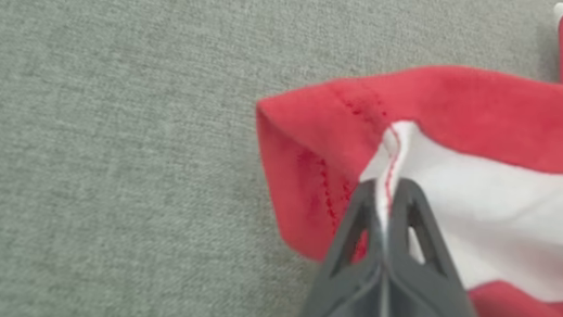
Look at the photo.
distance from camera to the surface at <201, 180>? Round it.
roughly 15 cm
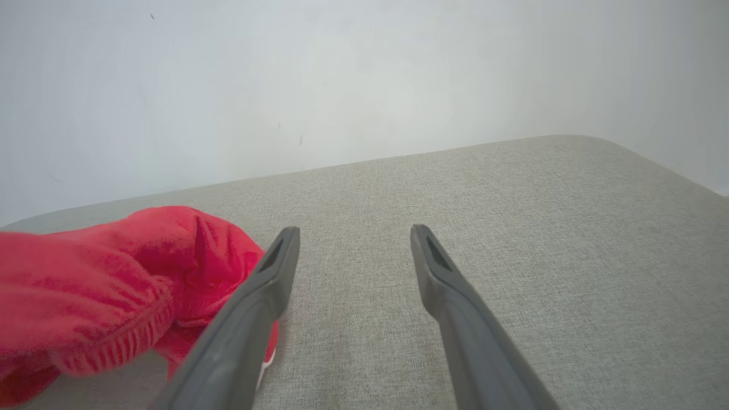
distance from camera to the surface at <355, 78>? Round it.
roughly 51 cm
